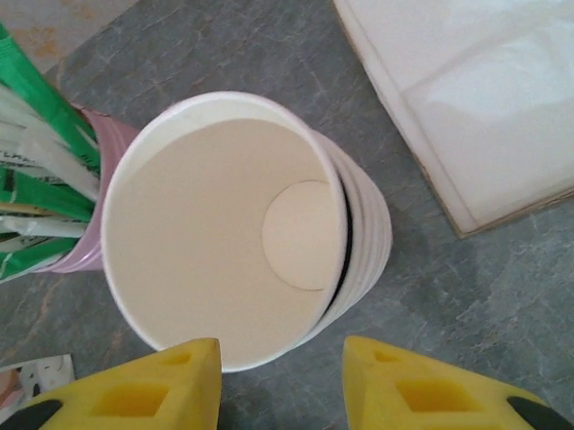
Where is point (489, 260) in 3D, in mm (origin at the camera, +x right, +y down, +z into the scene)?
(143, 32, 285)

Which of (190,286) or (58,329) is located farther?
(58,329)

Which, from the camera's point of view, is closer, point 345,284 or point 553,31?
point 345,284

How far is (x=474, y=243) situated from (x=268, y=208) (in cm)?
15.9

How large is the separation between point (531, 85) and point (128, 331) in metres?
0.397

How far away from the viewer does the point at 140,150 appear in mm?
142

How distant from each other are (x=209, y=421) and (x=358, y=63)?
1.028 ft

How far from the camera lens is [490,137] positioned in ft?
0.818

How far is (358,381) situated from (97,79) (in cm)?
47.9

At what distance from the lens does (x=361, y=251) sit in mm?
143

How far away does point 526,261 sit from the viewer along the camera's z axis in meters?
0.277

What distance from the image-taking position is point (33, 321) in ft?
1.487

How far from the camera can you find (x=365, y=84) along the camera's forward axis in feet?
1.086

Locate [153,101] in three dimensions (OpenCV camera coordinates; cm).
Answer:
(-14.1, -12.0, 41.6)

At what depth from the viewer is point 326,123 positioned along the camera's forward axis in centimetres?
34.1

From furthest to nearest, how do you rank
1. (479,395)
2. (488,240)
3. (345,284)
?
(488,240), (345,284), (479,395)

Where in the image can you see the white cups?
[214,228]

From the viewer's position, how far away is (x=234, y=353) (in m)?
0.131
